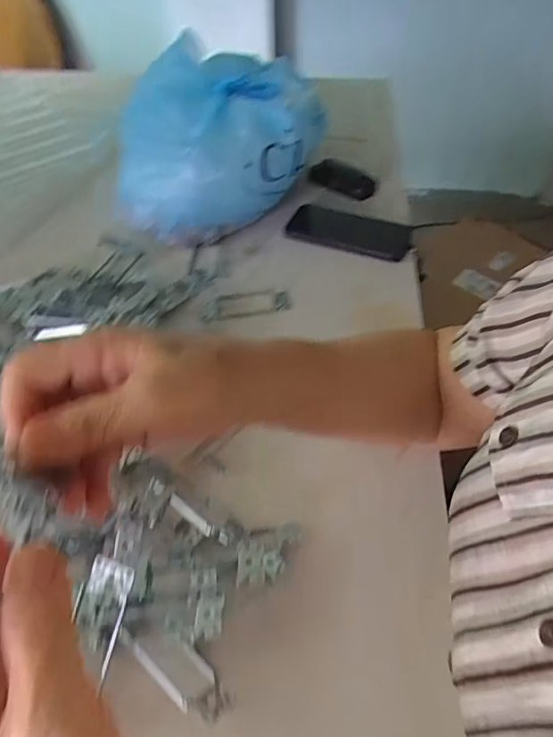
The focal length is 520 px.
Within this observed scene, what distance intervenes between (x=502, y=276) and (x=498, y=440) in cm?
105.3

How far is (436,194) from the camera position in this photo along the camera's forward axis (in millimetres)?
1694

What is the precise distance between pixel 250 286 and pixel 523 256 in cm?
90.1

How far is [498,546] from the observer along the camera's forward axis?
28.9 cm

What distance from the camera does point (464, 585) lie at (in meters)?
0.300

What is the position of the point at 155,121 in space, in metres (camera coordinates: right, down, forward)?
(-0.166, -0.339, 0.710)

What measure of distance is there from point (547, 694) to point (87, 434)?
0.243 meters

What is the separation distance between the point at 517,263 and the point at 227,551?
1.138 m

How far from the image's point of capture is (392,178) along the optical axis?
0.815m

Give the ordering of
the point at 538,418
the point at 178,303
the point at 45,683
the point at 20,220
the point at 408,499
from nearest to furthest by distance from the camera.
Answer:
the point at 45,683
the point at 538,418
the point at 408,499
the point at 178,303
the point at 20,220

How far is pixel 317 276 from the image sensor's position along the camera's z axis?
25.88 inches

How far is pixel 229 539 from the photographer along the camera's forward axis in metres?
0.403

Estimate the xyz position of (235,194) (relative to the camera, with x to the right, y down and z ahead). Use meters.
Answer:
(-0.052, -0.222, 0.657)

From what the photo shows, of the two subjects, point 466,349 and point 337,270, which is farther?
point 337,270

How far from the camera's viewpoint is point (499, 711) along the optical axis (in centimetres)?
24.5

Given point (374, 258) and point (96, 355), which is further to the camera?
point (374, 258)

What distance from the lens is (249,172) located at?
633 millimetres

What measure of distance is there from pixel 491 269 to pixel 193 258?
2.815 feet

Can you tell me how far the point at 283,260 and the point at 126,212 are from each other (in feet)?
0.719

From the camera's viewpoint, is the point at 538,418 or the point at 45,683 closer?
the point at 45,683

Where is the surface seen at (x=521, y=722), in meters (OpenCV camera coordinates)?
(0.110, 0.159, 0.233)

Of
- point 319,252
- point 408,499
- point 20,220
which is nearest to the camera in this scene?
point 408,499

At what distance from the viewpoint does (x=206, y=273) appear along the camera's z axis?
65.3 cm
